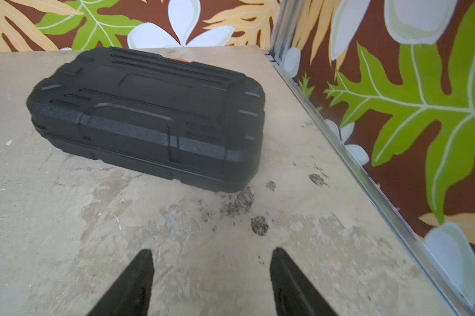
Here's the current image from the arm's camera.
Taken left-right from the claw, the closed black case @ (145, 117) is located 64 millimeters to the left.
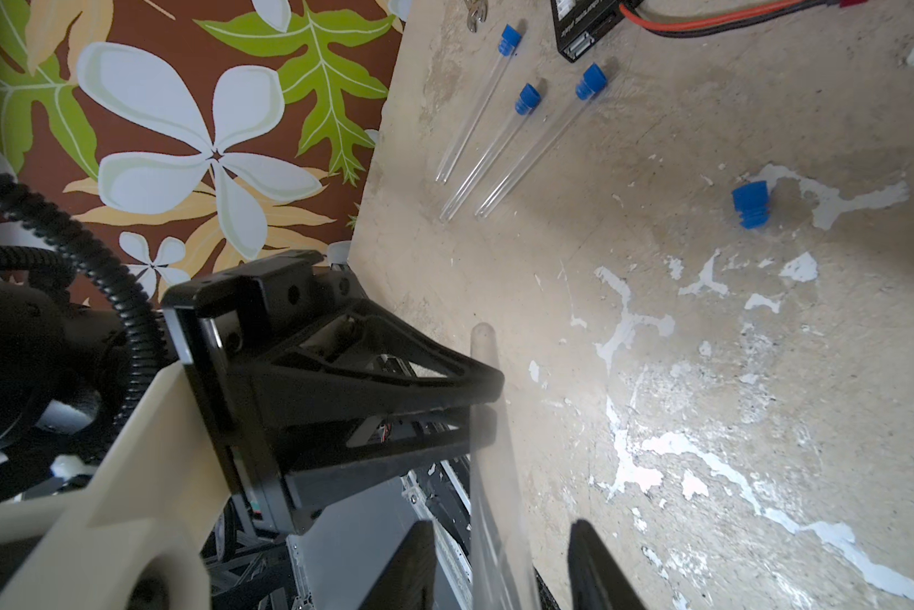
Taken left-right from the claw, the blue stopper @ (592, 81) is located 67 millimeters to the right.
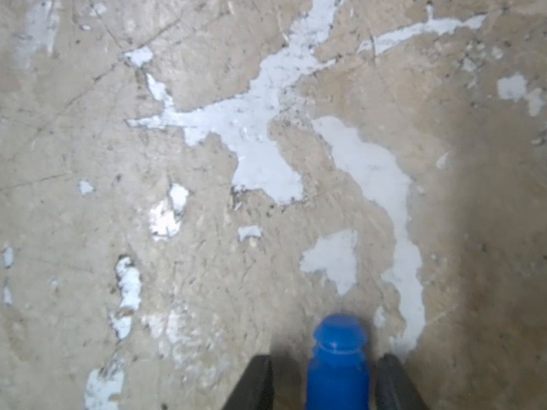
Taken left-right from the claw, the stopper is located 3 millimeters to the right.
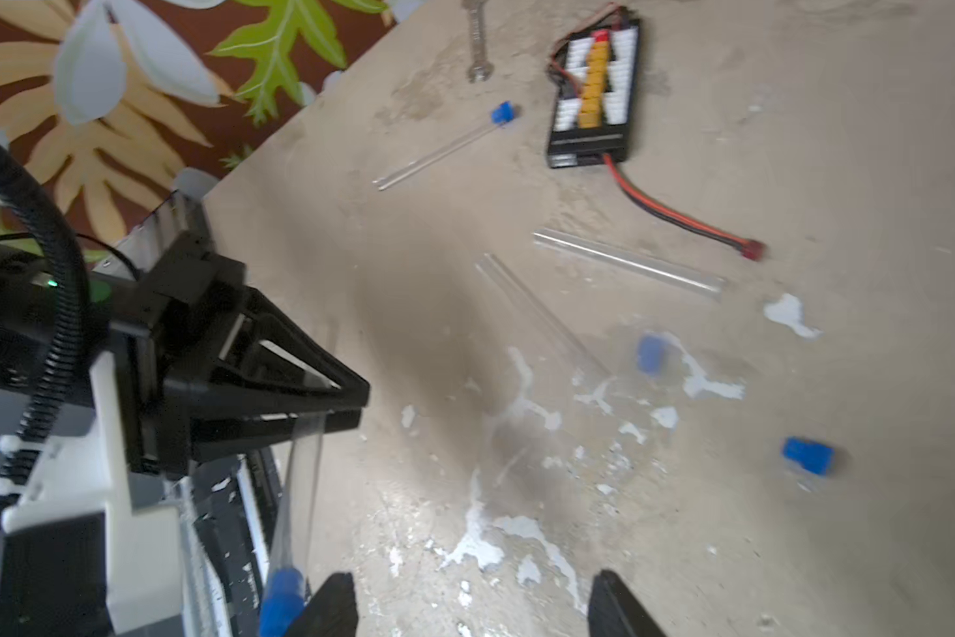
Taken left-right from the claw, the blue stopper @ (279, 601) is located 71 millimeters to the left.
